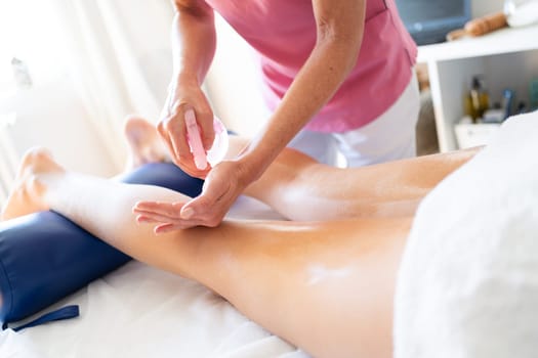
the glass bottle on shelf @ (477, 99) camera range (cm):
276.2
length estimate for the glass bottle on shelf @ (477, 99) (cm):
17.0
